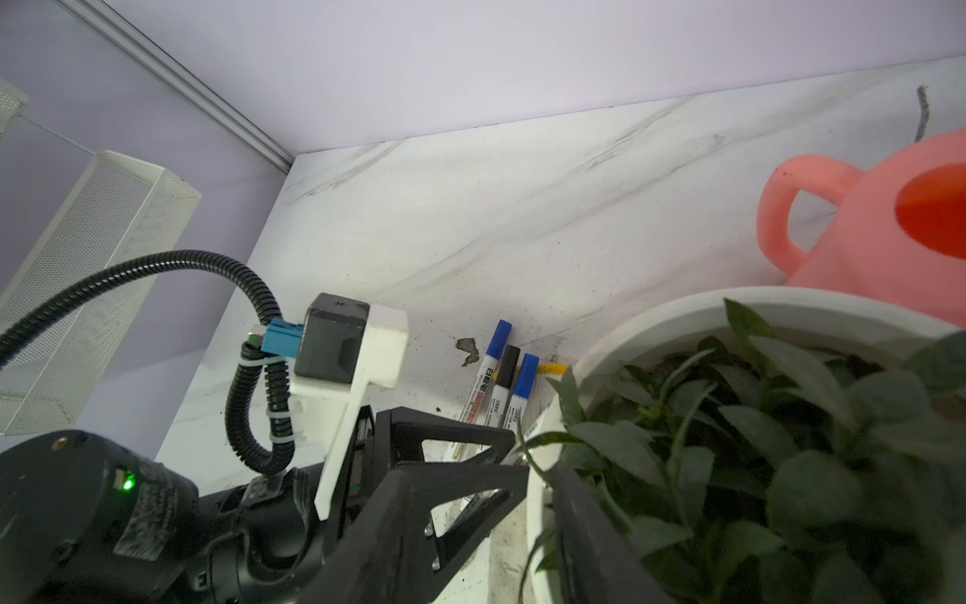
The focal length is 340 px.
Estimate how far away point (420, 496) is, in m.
0.16
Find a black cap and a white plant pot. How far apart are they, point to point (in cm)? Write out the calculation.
Black cap: at (511, 353), depth ≈ 29.5 cm
White plant pot: at (867, 328), depth ≈ 11.3 cm
Difference across the image ≈ 10.8 cm
Depth difference = 29.5 - 11.3 = 18.2 cm
Distance = √(difference across the image² + depth difference²) = √(10.8² + 18.2²) = 21.2 cm
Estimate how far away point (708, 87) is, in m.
0.31
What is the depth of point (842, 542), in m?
0.08
